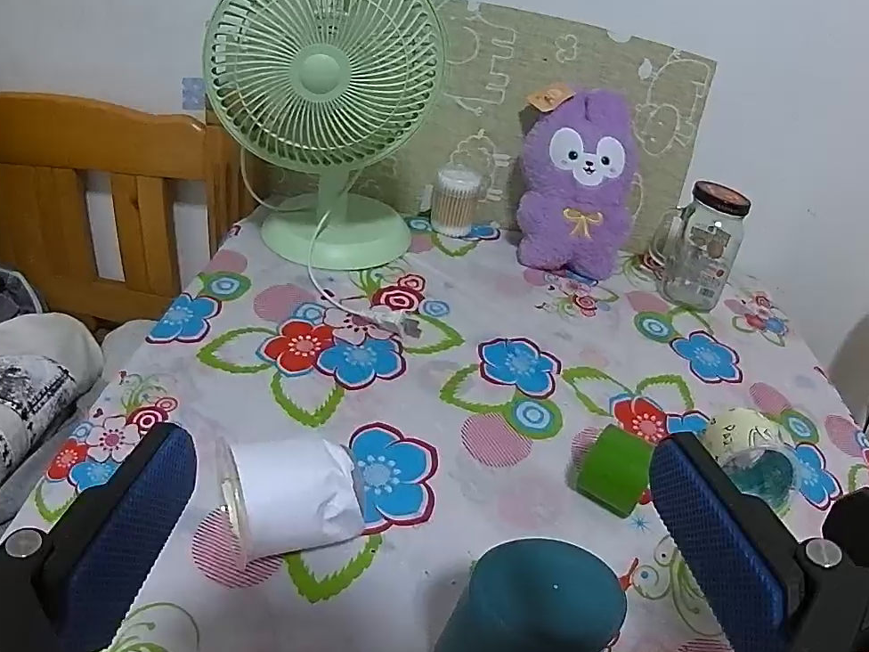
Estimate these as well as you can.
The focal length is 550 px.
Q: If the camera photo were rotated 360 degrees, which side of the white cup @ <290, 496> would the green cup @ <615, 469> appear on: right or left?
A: right
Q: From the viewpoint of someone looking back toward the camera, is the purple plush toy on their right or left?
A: left
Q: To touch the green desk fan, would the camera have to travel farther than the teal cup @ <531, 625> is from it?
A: yes
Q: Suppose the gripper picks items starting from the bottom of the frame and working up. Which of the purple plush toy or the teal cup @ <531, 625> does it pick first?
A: the teal cup
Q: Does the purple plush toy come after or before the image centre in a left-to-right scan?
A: after
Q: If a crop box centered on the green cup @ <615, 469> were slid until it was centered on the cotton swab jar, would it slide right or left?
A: left
